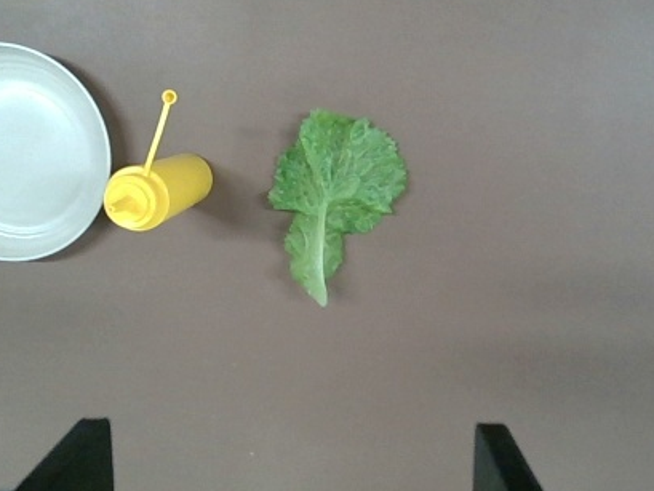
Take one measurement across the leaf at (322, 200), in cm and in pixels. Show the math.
Actual span ≈ 14.1 cm
Edges: (286, 252), (374, 127)
Apparent span = √((374 - 286)² + (252 - 127)²) = 153 px
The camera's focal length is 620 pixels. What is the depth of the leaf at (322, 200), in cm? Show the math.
Distance from the camera = focal length × actual span / apparent span = 620 × 14.1 / 153 = 57.1 cm
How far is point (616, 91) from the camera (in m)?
0.560
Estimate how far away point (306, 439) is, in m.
0.626
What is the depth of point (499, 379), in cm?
60.9
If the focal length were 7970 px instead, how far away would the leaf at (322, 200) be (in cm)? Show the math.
Distance from the camera = focal length × actual span / apparent span = 7970 × 14.1 / 153 = 734.5 cm
